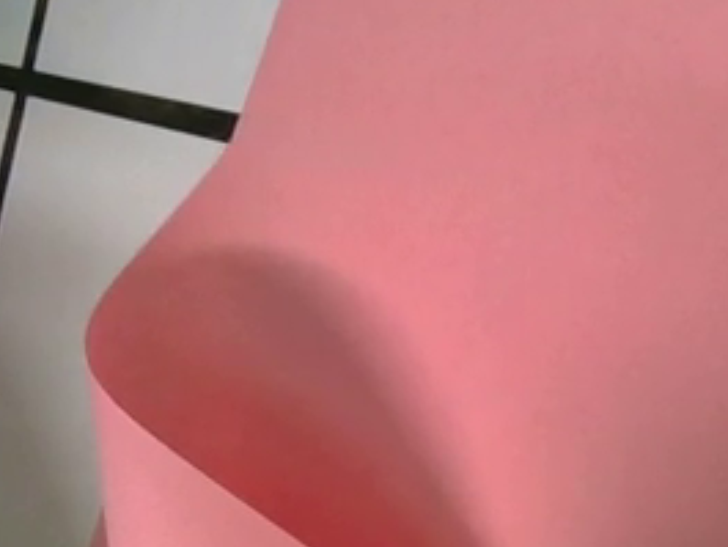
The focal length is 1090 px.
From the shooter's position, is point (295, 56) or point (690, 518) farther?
point (295, 56)

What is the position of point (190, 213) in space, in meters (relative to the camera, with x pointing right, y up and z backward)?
(-0.022, 0.008, -0.144)

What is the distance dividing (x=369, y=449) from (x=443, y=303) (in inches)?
0.70

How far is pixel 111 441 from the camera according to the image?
0.140 m

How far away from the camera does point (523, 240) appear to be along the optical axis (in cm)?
10.8

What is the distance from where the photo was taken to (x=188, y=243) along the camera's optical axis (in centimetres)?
14.3

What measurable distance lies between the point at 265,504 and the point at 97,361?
3.4cm

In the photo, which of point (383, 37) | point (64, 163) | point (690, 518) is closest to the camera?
point (690, 518)

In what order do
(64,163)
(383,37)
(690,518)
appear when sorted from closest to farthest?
(690,518) → (383,37) → (64,163)

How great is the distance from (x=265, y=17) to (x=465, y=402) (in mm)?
59

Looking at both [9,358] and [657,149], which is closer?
[657,149]

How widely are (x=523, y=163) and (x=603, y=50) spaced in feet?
0.044

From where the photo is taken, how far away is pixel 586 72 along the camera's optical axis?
0.106 meters

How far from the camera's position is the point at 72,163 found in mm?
165

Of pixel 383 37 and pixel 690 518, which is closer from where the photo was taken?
pixel 690 518

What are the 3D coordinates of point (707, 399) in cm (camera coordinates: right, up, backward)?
(3.0, -1.1, -9.2)

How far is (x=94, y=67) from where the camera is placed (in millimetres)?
165

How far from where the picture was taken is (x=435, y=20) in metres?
0.120

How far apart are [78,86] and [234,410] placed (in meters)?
0.062

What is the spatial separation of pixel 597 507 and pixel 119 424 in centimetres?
6.5

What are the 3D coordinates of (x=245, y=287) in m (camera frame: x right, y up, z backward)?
(-0.014, -0.002, -0.134)

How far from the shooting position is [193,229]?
0.468 ft

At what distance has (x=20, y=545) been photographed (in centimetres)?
16.3
